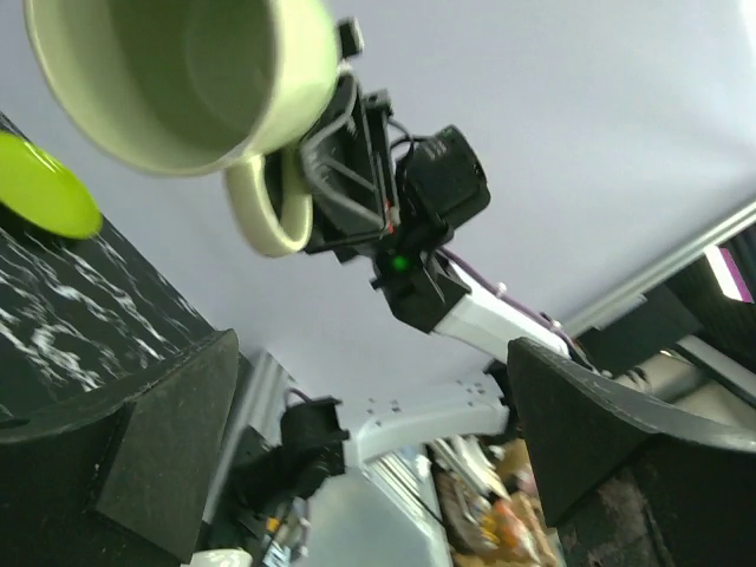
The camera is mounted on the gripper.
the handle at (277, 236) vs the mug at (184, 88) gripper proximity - The handle.
